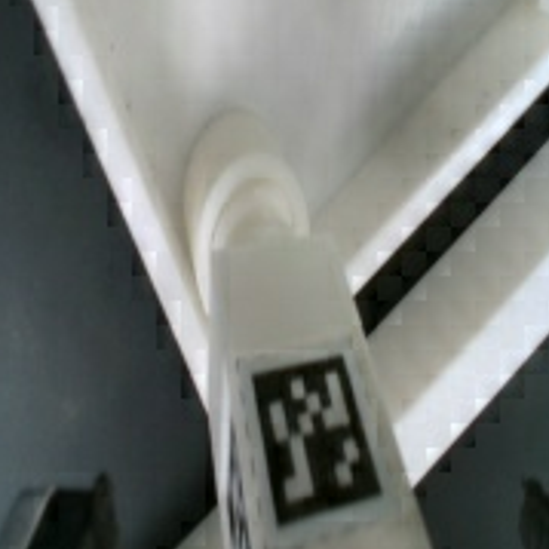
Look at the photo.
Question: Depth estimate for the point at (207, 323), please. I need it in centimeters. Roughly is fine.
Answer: 14 centimeters

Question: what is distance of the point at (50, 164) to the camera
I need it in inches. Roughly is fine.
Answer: 6 inches

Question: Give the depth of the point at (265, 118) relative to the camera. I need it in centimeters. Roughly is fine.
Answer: 16 centimeters

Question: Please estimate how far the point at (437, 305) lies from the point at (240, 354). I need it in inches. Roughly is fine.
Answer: 4 inches

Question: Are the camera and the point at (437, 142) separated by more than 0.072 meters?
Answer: yes

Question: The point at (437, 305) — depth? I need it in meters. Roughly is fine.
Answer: 0.19 meters

